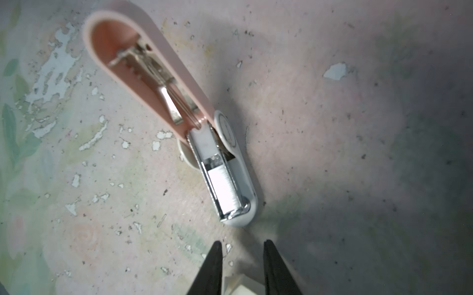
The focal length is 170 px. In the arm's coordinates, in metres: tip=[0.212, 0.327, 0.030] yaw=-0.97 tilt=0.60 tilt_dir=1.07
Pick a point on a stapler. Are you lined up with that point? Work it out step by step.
Stapler: pixel (225, 179)
Where the gripper would land if it went straight down: (245, 237)
Error right in the image ~ -0.006 m
Error up in the image ~ 0.037 m
Image right, in the arm's axes = (cos(yaw), sin(yaw)) = (cos(-0.97), sin(-0.97)) = (0.565, -0.825)
Image up, in the arm's axes = (-sin(yaw), cos(yaw)) = (0.825, 0.565)
Move = error right * image right + error up * image up = -0.006 * (0.565, -0.825) + 0.037 * (0.825, 0.565) = (0.027, 0.026) m
New position = tip + move = (0.212, 0.327) + (0.027, 0.026) = (0.239, 0.353) m
Distance to move = sqrt(0.027**2 + 0.026**2) = 0.037 m
Lined up (within 0.02 m)? 0.037 >= 0.02, so no
